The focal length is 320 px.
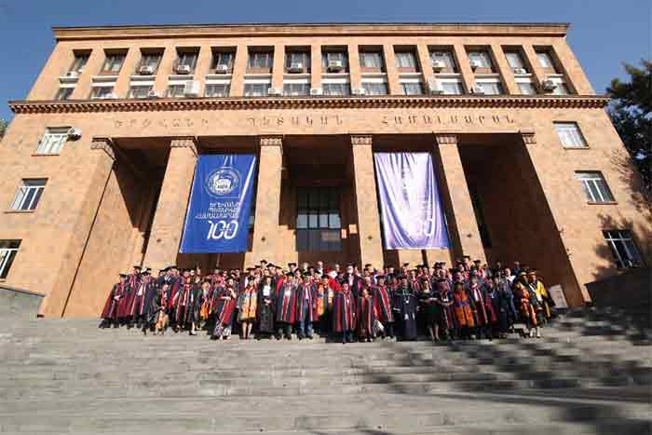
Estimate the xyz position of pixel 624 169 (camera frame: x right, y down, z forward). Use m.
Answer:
(15.73, -2.50, 16.66)

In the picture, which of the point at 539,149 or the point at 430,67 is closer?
the point at 539,149

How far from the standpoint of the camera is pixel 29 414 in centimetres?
506

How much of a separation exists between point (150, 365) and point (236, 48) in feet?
68.1

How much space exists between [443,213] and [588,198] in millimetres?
7807

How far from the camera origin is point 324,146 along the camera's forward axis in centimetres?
1830

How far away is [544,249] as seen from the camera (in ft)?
53.3

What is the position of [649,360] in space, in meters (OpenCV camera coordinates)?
(7.96, 3.53, 7.77)

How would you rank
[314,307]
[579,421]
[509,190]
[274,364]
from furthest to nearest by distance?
[509,190]
[314,307]
[274,364]
[579,421]

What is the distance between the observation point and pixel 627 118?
69.5 ft

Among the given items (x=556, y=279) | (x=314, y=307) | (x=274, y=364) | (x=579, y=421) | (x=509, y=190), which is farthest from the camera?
(x=509, y=190)

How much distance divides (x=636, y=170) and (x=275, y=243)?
1907 cm

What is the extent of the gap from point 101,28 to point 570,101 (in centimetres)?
3017

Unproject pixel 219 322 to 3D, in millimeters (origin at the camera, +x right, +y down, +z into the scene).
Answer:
(-3166, 3125, 9383)

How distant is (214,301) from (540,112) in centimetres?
2003

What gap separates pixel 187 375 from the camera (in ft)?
23.3

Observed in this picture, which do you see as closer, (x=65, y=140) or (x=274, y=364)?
(x=274, y=364)

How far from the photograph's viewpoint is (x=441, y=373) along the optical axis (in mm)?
7105

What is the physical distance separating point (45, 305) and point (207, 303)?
8.56 metres

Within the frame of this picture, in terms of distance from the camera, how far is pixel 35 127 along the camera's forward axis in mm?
17609

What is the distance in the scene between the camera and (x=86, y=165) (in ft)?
53.9

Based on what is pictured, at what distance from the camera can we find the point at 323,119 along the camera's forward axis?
1777 cm
